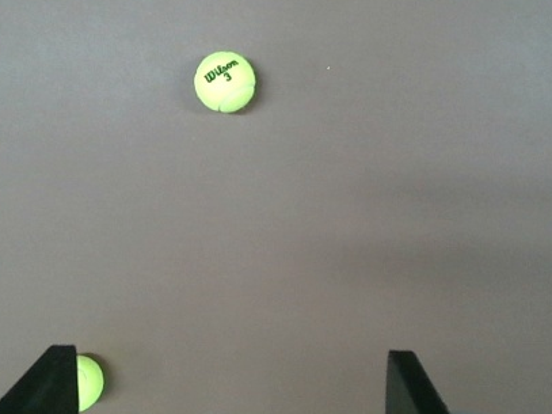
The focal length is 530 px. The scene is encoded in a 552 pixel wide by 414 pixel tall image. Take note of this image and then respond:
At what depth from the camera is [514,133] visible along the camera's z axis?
0.634m

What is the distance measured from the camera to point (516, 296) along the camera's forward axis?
67.0 centimetres

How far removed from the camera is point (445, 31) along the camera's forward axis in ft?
2.014

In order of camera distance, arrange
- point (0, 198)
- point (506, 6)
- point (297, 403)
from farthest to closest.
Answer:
point (297, 403) → point (0, 198) → point (506, 6)

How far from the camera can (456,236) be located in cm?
65.8

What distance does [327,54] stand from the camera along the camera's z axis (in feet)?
2.035

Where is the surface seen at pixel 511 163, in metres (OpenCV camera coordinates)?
(0.287, -0.053, 0.640)

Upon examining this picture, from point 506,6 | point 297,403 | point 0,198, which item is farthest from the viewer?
point 297,403

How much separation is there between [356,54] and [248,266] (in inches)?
11.45

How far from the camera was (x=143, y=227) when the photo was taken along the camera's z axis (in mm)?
661

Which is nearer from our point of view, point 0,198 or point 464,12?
point 464,12

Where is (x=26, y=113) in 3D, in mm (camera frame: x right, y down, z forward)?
(-309, -116, 637)

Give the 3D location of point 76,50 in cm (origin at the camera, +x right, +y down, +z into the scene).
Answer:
(-24.2, -19.0, 62.3)

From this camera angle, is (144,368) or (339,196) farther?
(144,368)

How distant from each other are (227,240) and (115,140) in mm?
186

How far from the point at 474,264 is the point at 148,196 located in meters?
0.415

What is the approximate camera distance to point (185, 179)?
2.131 ft

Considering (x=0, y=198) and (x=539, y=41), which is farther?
(x=0, y=198)

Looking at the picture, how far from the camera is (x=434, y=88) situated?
62.6cm

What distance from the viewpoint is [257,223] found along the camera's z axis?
658 millimetres

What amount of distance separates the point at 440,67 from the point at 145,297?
18.25 inches

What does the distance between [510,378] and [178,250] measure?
456mm

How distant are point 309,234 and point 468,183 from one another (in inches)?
8.01
